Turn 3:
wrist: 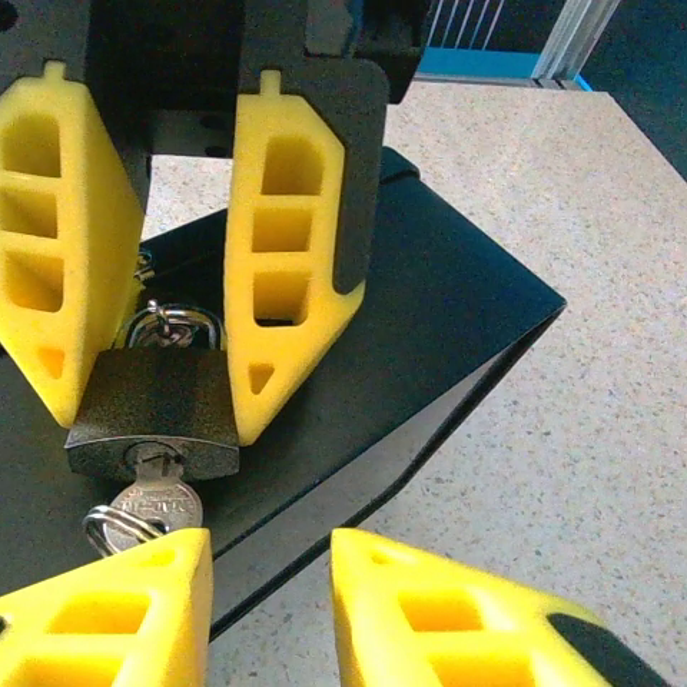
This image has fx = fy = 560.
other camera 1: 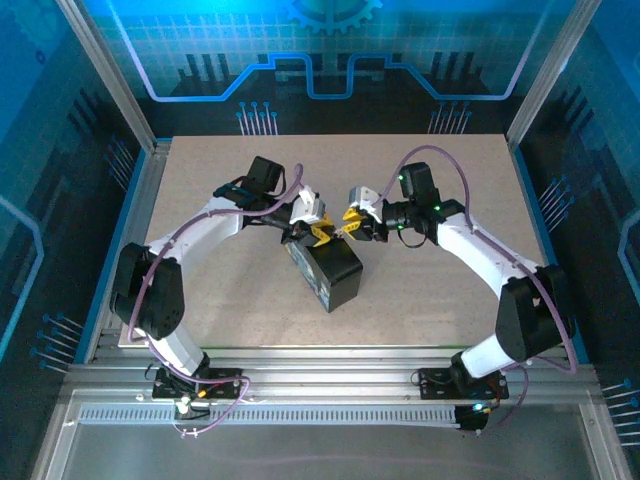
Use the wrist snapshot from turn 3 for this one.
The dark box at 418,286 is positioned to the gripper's right.
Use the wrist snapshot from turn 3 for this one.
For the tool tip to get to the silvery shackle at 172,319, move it 2.4 cm left, 1.8 cm up and 5.7 cm forward.
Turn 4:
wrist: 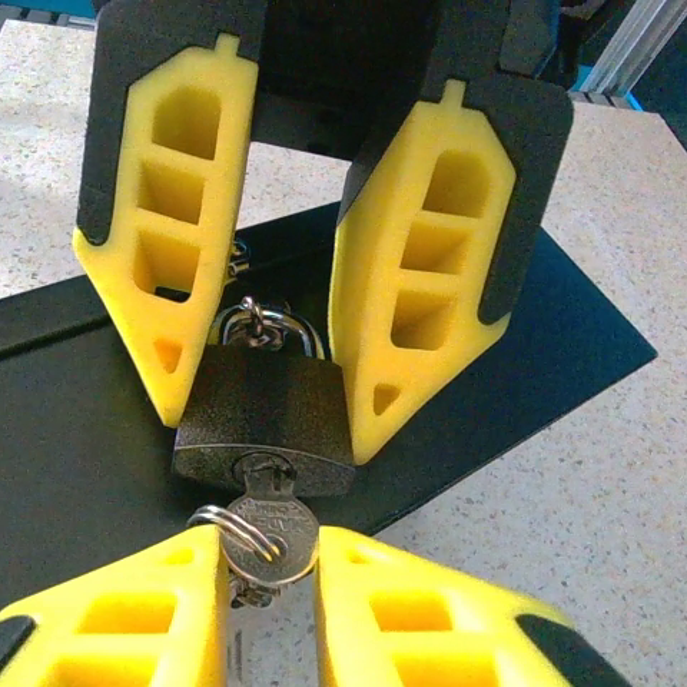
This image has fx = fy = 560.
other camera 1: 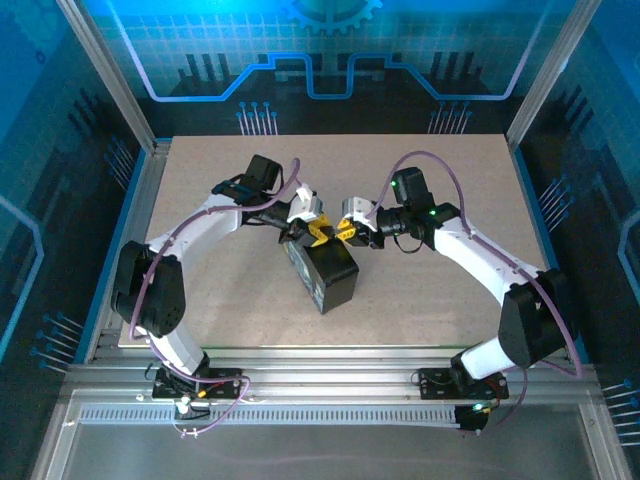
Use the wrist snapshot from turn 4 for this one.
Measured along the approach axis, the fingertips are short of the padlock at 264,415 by 1.5 cm.
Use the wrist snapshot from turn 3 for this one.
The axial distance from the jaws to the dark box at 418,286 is 9.4 cm.
